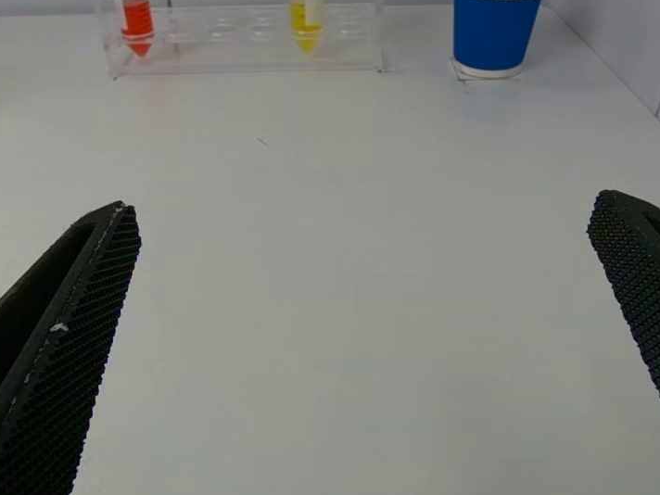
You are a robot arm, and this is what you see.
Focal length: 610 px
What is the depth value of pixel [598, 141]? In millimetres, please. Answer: Approx. 427 mm.
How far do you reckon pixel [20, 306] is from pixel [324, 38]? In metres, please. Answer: Approx. 0.457 m.
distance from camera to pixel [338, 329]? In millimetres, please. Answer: Approx. 291 mm.
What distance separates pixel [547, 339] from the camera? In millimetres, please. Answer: Approx. 285 mm.
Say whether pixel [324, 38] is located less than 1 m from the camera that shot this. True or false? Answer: True.
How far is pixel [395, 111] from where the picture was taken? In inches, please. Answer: Approx. 18.2 in.
